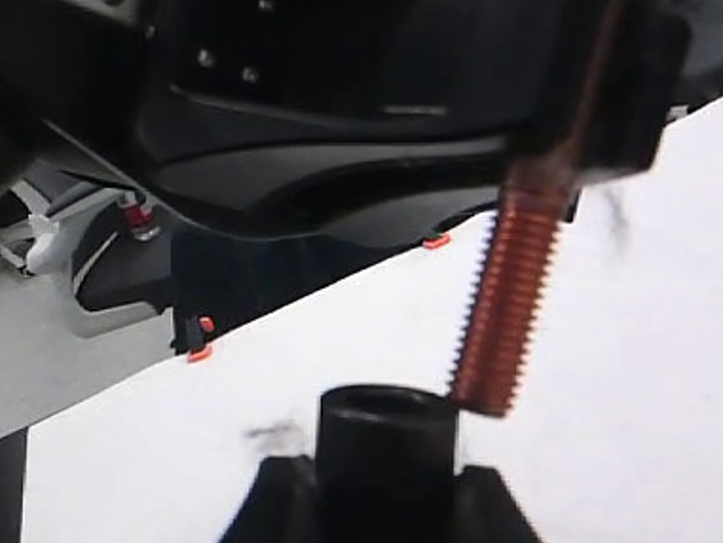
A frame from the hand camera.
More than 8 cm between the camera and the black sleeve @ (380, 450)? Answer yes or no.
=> Yes
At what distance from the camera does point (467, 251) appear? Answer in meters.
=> Roughly 0.685 m from the viewpoint.
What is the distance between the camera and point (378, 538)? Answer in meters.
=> Point (378, 538) sits about 0.105 m away.
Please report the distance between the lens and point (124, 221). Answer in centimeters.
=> Point (124, 221) sits about 176.2 cm away.
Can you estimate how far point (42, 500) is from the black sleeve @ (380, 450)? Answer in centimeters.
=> Somewhere around 52.8 cm.
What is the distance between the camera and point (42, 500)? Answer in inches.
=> It's about 22.8 in away.
